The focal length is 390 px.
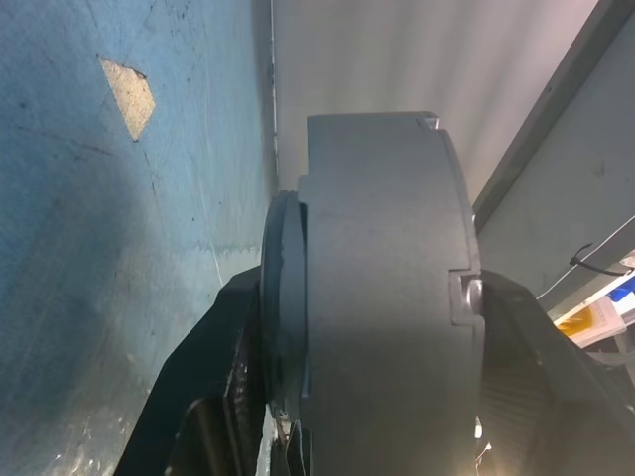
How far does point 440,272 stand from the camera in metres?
0.07

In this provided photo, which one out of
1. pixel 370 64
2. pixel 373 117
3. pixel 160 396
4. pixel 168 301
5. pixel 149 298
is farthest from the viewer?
pixel 370 64

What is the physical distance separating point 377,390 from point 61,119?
9.0 cm

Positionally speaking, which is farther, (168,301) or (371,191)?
(168,301)

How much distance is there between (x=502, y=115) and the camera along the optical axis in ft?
2.18

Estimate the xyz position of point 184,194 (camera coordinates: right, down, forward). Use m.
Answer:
(-0.065, -0.024, 0.190)

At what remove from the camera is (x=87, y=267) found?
10.1 centimetres

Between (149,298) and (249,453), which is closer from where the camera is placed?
(249,453)

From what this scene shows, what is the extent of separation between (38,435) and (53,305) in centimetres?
2.8

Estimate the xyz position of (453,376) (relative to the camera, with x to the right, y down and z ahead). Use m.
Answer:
(0.024, 0.023, 0.067)

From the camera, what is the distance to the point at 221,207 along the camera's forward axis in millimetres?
282

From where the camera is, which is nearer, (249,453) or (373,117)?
(249,453)

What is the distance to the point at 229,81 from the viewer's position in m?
0.30

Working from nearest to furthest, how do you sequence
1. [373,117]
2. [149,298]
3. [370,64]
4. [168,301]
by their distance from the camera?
[373,117]
[149,298]
[168,301]
[370,64]

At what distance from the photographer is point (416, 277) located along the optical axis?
0.07 meters

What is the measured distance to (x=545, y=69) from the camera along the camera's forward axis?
59.1 cm

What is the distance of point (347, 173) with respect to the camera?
0.08 meters

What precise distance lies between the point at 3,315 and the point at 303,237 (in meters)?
0.06

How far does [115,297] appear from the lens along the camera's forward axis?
0.12 m

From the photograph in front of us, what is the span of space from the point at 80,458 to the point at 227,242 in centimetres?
22.2

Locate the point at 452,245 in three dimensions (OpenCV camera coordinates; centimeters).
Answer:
(2.5, 0.0, 7.1)

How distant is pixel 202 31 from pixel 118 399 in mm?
188

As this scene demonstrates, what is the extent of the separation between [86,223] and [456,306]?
0.09 metres
